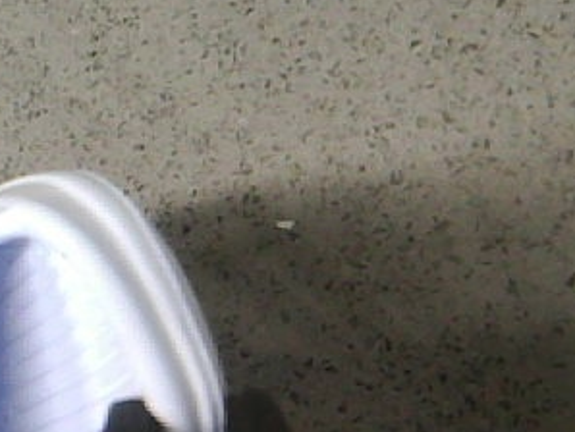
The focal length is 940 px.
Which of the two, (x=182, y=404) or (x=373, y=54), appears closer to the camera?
(x=182, y=404)

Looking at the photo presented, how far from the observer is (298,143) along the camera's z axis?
0.269 m

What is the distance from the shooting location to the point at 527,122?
0.824 ft

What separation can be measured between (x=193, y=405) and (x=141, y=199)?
0.177m

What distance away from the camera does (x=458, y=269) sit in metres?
0.244

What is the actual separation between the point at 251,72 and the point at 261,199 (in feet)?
0.136

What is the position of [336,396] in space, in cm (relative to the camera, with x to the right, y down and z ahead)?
(1.2, 4.6, 24.2)

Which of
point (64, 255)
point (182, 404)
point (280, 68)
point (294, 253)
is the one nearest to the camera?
point (182, 404)

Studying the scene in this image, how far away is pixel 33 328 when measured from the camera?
160 mm

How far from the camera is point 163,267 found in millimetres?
136

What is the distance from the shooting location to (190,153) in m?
0.280

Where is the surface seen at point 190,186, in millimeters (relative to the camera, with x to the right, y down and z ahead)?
(-29, -9, 276)

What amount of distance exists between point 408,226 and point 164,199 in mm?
73

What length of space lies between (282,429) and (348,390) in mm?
141

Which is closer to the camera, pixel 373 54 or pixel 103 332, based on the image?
pixel 103 332

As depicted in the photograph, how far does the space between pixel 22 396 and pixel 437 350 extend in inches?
4.49

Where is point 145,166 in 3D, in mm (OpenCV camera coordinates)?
(-43, -15, 283)

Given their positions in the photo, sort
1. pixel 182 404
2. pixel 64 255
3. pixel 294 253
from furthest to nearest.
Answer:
1. pixel 294 253
2. pixel 64 255
3. pixel 182 404

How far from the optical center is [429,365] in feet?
0.780

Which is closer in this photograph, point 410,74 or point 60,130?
point 410,74

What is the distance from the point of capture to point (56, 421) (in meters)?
0.157

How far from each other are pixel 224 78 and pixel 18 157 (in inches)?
2.87

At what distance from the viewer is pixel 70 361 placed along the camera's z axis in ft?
0.513
